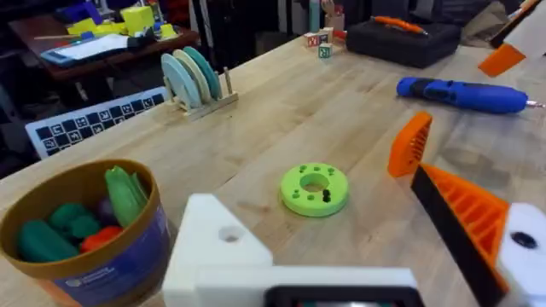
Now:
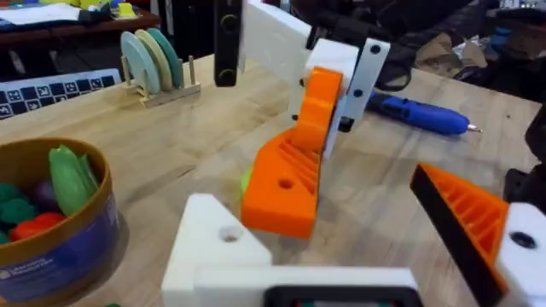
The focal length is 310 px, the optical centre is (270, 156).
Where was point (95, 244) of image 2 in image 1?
[149, 252]
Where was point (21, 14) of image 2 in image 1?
[80, 50]
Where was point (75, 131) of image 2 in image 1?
[129, 151]
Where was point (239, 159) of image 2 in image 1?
[278, 162]
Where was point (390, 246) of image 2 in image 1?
[440, 240]
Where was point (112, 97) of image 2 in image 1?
[159, 115]
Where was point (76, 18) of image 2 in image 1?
[125, 45]
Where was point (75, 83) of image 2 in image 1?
[130, 104]
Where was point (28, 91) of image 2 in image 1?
[92, 117]
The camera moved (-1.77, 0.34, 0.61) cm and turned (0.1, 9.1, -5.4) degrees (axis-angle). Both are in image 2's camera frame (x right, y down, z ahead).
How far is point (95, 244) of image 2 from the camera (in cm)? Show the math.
In image 1: (149, 252)
Lens distortion: small
With the camera's turn undone = (149, 252) rotated by (-0.1, -9.1, 5.4) degrees = (78, 245)
Disparity in x = 78 - 95 = -17 px
Pixels from centre = 78 - 270 = -192 px
Depth = (focal length · move right - pixels from centre · move ahead) / disparity = (310 · (-1.77) - (-192) · 0.61) / (-17) = (-548.7 - (-117.12)) / (-17) = -431.58 / (-17) = 25.4 cm
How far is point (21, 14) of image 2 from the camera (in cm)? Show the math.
In image 1: (80, 50)
Lens distortion: small
With the camera's turn undone = (80, 50) rotated by (-0.1, -9.1, 5.4) degrees = (17, 16)
Disparity in x = 17 - 21 = -4 px, too small to triangulate
Estimated depth ≈ 119.1 cm
